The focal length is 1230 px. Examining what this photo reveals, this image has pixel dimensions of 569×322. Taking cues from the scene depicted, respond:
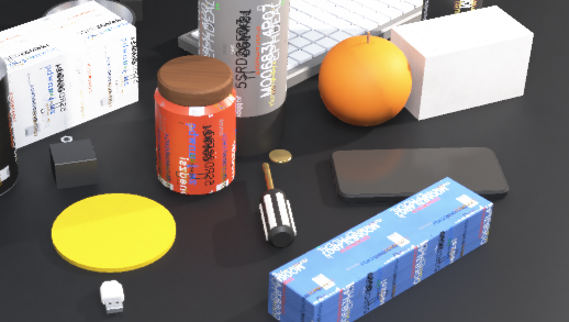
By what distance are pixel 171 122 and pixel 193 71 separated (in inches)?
1.74

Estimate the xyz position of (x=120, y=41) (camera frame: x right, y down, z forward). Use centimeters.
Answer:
(-14.5, -10.6, 108.6)

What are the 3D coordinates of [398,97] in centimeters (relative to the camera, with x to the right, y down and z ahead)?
(9.8, -5.5, 107.6)

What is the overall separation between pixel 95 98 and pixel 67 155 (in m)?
0.099

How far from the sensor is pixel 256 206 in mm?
1004

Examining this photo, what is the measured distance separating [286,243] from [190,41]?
1.060 feet

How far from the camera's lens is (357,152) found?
1.060m

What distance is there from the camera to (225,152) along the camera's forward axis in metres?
0.996

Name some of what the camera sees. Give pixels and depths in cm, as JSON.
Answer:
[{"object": "coaster", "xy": [113, 232], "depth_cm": 96.2}, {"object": "screwdriver", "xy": [276, 214], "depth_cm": 95.8}, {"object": "box", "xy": [464, 60], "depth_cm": 110.7}]

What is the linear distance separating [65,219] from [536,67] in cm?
49.9

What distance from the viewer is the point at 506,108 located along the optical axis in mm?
1144

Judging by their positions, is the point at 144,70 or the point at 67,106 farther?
the point at 144,70

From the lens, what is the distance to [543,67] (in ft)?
3.968

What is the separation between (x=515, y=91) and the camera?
45.52 inches

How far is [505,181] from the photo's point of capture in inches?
40.60

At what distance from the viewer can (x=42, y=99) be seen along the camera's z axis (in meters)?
1.055
